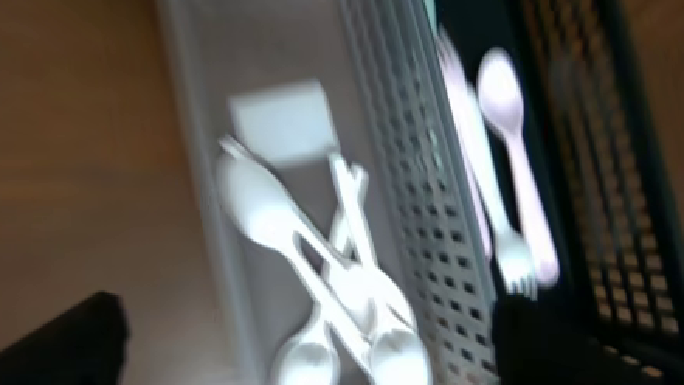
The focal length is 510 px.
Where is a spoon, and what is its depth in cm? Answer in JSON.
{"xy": [501, 95], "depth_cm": 34.4}
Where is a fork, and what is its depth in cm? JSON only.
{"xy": [514, 258], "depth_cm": 33.5}
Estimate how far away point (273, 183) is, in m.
0.309
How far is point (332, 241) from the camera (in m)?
0.322
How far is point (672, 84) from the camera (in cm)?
39.3
